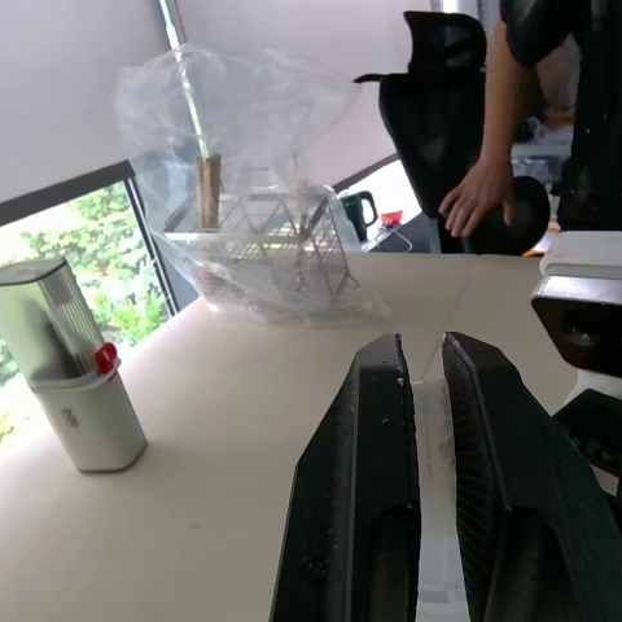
Determine the length of the silver canister.
a. 0.11 m b. 0.20 m c. 0.64 m d. 0.36 m
=> b
I'm about to grab the silver canister. How wide is it?
a. 0.07 m b. 0.03 m c. 0.05 m
=> a
